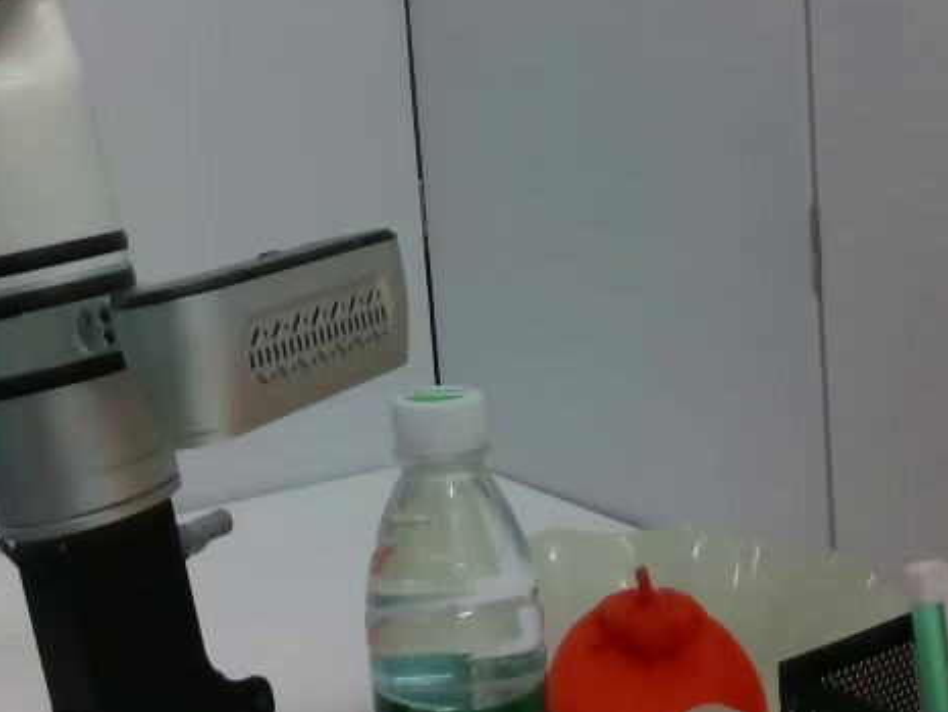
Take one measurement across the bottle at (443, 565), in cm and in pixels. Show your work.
Physical span ≈ 5.5 cm
Opposite edges: (370, 565), (535, 565)
Span in pixels = 535 - 370 = 165 px
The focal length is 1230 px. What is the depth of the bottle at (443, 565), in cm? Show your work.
Depth = focal length × physical span / span in pixels = 1230 × 5.5 / 165 = 41.0 cm
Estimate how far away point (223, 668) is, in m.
0.642
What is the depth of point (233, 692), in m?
0.396
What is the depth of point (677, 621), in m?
0.490
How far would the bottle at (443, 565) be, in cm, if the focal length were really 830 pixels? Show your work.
Depth = focal length × physical span / span in pixels = 830 × 5.5 / 165 = 27.7 cm
